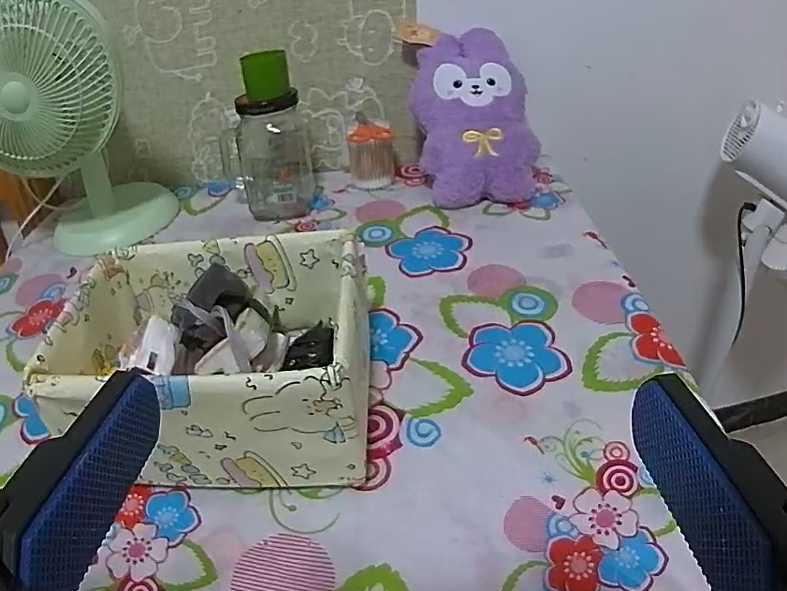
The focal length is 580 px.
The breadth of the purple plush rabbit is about 0.12m.
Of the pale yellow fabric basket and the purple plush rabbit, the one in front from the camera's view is the pale yellow fabric basket.
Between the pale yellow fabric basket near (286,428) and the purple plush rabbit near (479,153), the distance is 0.41m.
